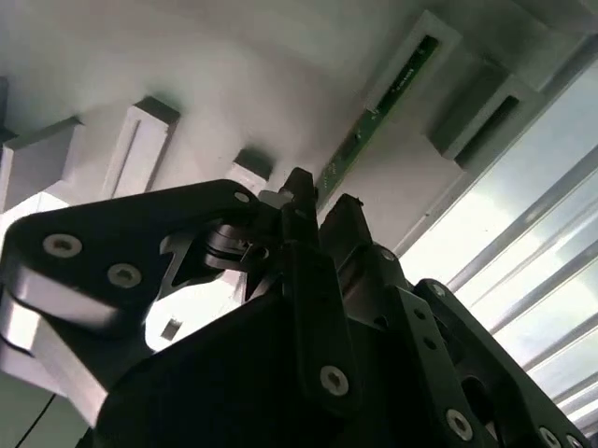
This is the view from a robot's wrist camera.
Operator: Estimate how far from the lens the spot at <308, 289> is. I need it in mm. Tell me briefly.
Robot: Close to 84 mm.
Operator: Work out whether the spot at <411, 319> or the spot at <299, 408> is the more distant one. Answer in a sentence.
Robot: The spot at <411, 319> is more distant.
Operator: Please determine how far apart the spot at <208, 116> and the spot at <455, 373> are. I need it in mm. Tell me briefly.
Robot: Estimated: 133 mm.
Operator: Tell me how far into the scene the spot at <208, 116> sits, measured from the camera. I need it in mm. Answer in a sentence.
Robot: I'd estimate 159 mm.
Operator: Can you tell how far the spot at <531, 277> is from the camera (mm)? Tell me briefly.
Robot: Roughly 195 mm from the viewpoint.
Operator: Depth of the spot at <421, 178> from the viewer (mm)? Answer in a sentence.
Robot: It's roughly 166 mm from the lens.
Operator: Please tell me the depth of the spot at <455, 373> as seen from the camera. I need it in mm. Answer in a sentence.
Robot: The camera is 79 mm from the spot at <455, 373>.
